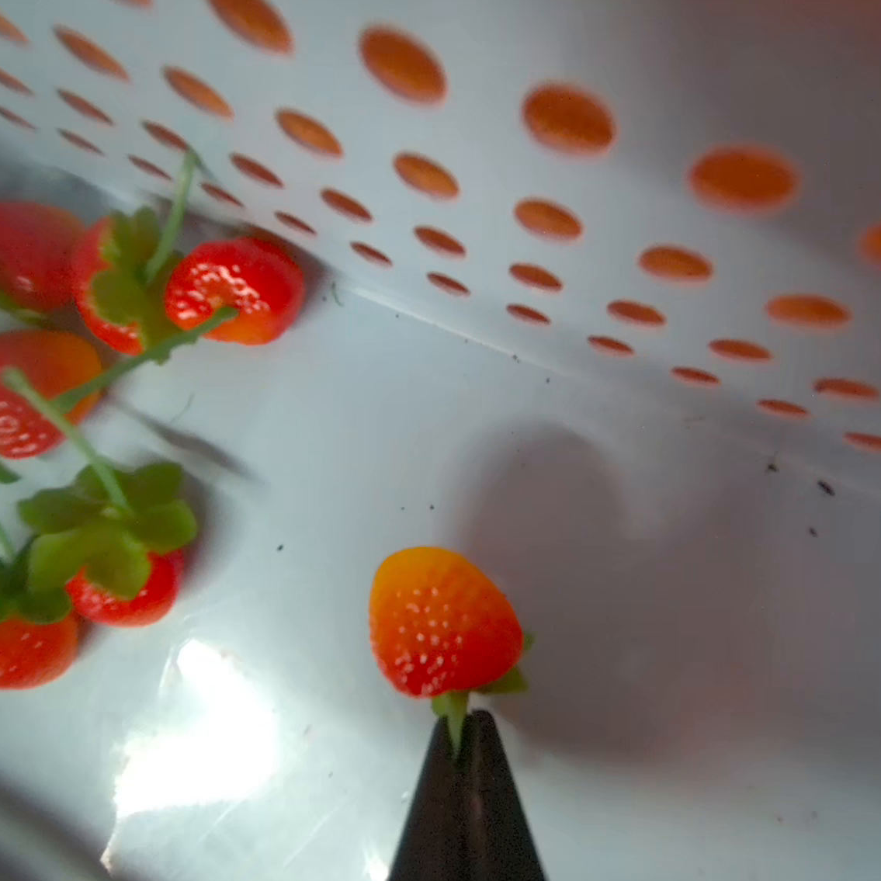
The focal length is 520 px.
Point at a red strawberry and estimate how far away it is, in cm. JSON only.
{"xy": [246, 274], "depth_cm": 9.9}
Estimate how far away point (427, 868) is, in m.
0.063
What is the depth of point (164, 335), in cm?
10.1
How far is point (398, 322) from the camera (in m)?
0.113
